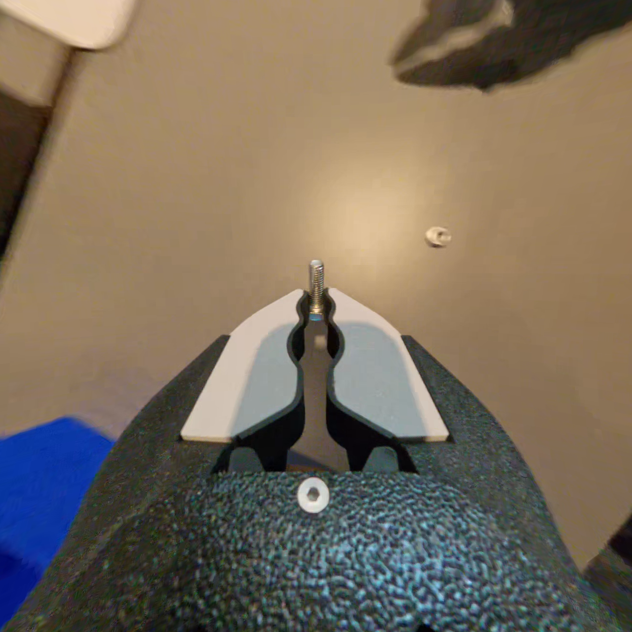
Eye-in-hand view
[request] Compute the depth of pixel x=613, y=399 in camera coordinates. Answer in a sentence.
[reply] In camera coordinates, pixel x=613, y=399 has a depth of 202 millimetres.
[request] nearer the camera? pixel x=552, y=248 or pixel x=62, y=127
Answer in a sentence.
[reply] Measured from the camera, the closer of pixel x=552, y=248 and pixel x=62, y=127 is pixel x=552, y=248.
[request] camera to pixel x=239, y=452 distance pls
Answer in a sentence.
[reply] From where the picture was taken, pixel x=239, y=452 is about 60 millimetres away.
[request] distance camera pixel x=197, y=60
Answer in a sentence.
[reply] Pixel x=197, y=60 lies at roughly 218 millimetres from the camera.
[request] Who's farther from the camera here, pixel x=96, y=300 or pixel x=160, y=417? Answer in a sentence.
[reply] Of the pair pixel x=96, y=300 and pixel x=160, y=417, the one farther out is pixel x=96, y=300.
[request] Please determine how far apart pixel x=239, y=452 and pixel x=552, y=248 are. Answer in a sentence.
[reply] The direct distance between pixel x=239, y=452 and pixel x=552, y=248 works out to 252 millimetres.
